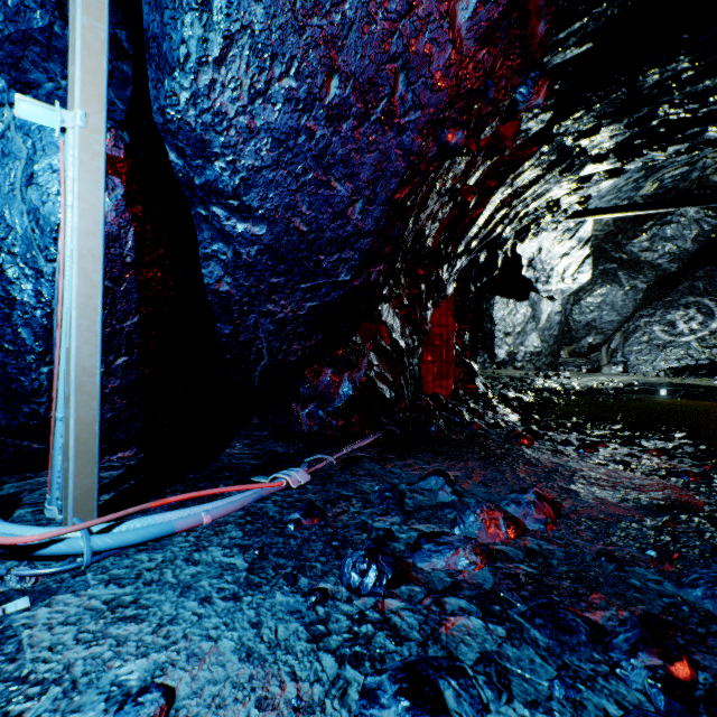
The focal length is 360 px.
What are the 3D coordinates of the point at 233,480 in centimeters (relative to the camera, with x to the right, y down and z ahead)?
(-90, 87, 257)

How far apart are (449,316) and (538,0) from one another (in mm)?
4303

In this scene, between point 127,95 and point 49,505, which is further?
point 127,95

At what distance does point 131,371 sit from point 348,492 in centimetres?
187

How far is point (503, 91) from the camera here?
7.37 feet

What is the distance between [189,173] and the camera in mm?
2193

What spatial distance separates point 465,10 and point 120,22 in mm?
2069

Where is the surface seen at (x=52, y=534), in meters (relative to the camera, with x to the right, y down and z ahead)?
(-1.28, 0.73, 1.49)

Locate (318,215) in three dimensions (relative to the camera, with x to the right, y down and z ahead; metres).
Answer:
(-0.28, -0.99, 2.49)

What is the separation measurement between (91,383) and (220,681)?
1367 millimetres

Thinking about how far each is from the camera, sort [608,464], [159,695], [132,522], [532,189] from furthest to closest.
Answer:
[532,189] → [608,464] → [132,522] → [159,695]

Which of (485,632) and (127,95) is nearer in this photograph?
(485,632)

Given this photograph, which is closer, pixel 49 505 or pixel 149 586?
pixel 149 586

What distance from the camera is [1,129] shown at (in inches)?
76.2

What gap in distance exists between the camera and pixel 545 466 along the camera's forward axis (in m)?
2.88

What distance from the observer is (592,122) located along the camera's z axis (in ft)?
12.0

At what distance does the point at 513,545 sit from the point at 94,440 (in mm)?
2057

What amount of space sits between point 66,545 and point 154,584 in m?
0.48

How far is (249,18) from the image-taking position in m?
1.67

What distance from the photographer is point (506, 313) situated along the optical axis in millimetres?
13273

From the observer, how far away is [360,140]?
7.18 ft

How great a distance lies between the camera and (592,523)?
6.28 feet

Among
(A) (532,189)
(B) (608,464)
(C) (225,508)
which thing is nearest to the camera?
(C) (225,508)
